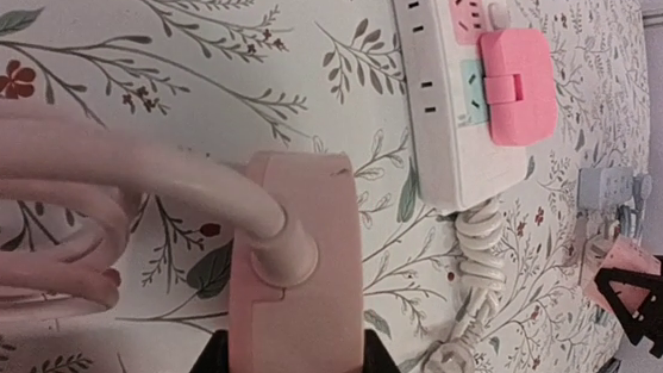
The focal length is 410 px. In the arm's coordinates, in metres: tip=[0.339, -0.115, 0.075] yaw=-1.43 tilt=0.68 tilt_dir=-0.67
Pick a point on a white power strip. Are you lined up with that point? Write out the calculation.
White power strip: at (443, 10)
Going straight down, the gripper lands at: (293, 351)
Error right in the picture ≈ 0.112 m
Error up in the picture ≈ 0.119 m
Picture right, in the arm's axes = (cos(yaw), sin(yaw)) = (cos(-1.43), sin(-1.43)) = (0.140, -0.990)
Picture up, in the arm's axes = (-sin(yaw), cos(yaw)) = (0.990, 0.140)
Move = error right * picture right + error up * picture up = 0.112 * (0.140, -0.990) + 0.119 * (0.990, 0.140) = (0.133, -0.094) m
New position = tip + move = (0.339, -0.115) + (0.133, -0.094) = (0.472, -0.209) m
Distance to move = sqrt(0.133^2 + (-0.094)^2) = 0.163 m
Lined up (within 0.02 m)? 0.163 >= 0.02, so no
